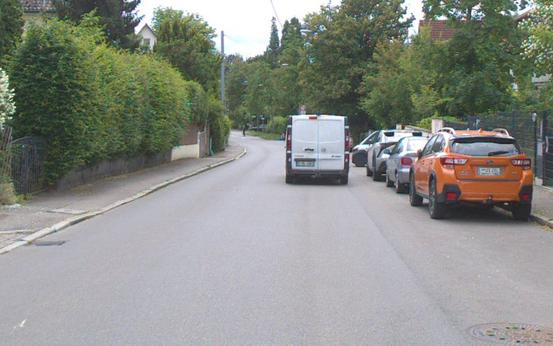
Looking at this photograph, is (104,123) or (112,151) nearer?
(104,123)

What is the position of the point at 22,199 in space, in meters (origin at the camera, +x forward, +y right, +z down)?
(17.92, -5.14, 0.50)

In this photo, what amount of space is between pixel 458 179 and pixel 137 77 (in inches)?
550

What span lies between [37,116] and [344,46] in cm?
5454

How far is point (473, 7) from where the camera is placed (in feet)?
127

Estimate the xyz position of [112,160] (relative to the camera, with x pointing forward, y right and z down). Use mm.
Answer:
(25819, -4822, -347)

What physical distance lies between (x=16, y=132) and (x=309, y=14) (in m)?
60.0

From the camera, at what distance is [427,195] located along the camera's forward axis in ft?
56.0

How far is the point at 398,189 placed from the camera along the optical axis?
22.0m

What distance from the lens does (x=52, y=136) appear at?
1991cm

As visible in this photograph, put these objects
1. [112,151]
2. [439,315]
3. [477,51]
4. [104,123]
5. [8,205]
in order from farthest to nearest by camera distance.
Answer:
[477,51], [112,151], [104,123], [8,205], [439,315]

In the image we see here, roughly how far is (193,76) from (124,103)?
2085 centimetres

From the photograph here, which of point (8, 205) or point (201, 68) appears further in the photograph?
point (201, 68)

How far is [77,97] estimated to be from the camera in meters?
20.1

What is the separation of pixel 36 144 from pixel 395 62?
1669 inches

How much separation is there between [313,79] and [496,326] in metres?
69.1

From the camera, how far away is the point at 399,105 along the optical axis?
58.8 m

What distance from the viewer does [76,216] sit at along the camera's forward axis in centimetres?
1560

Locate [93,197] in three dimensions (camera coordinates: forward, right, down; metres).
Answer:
(19.81, -4.11, 0.52)

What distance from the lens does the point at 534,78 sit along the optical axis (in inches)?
1901

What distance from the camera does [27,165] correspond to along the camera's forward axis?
20112 millimetres

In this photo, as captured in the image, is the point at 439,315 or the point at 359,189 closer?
the point at 439,315

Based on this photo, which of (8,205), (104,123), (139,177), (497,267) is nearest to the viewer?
(497,267)
